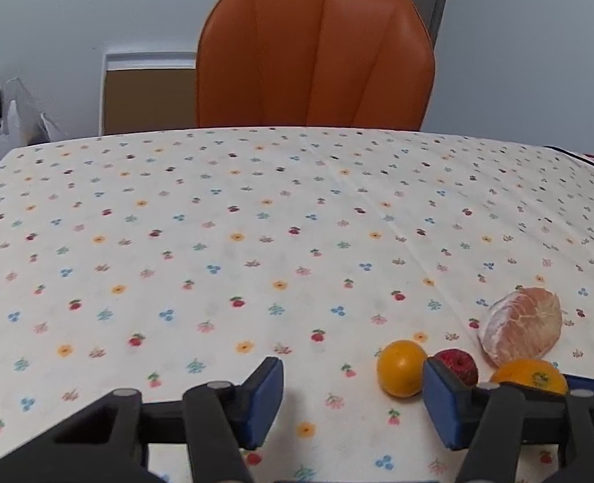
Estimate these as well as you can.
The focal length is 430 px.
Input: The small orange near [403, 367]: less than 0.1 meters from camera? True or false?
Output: False.
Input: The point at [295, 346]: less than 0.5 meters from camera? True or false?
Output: True.
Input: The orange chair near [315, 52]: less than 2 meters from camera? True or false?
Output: True.
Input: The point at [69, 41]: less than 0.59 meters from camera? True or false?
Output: False.
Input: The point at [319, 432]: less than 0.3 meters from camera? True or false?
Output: True.
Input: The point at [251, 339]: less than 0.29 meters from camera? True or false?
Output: True.
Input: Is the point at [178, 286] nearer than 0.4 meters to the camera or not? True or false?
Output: True.
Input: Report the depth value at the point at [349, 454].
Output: 0.153 meters.
